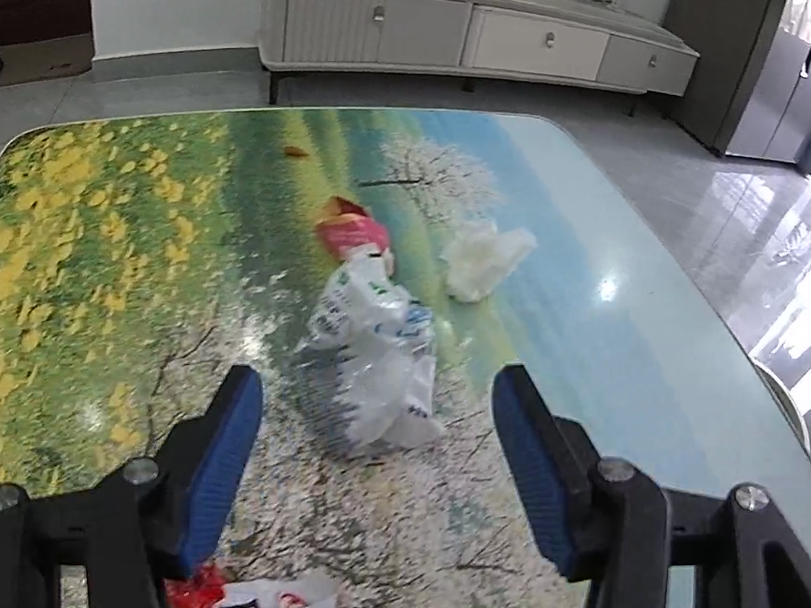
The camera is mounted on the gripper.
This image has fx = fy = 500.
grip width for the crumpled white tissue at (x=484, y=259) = 5.1 centimeters.
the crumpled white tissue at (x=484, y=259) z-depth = 29.2 centimeters.
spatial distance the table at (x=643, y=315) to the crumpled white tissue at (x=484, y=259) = 13.2 centimeters.
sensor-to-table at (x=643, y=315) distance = 31.1 centimeters.
